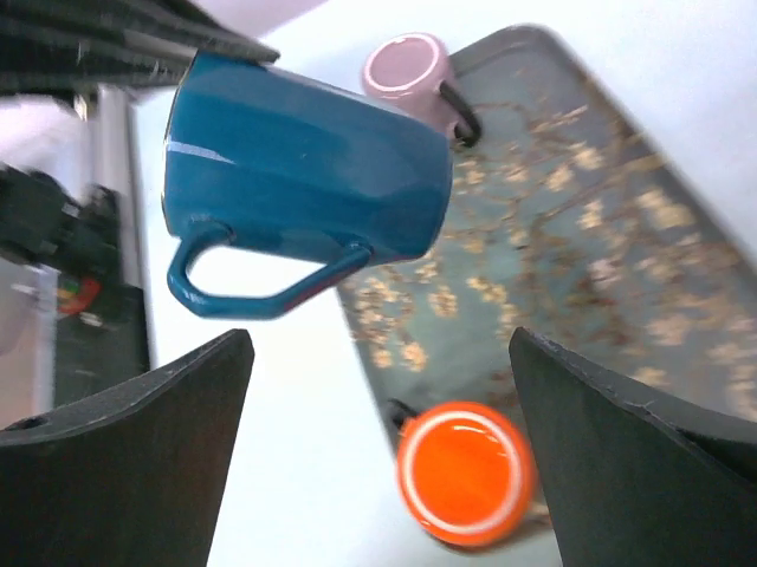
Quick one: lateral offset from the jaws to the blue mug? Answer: 3.4 cm left
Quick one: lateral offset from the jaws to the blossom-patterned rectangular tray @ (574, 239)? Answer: 16.5 cm right
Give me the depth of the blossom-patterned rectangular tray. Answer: 39.6 cm
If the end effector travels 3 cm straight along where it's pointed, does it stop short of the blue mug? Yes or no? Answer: yes
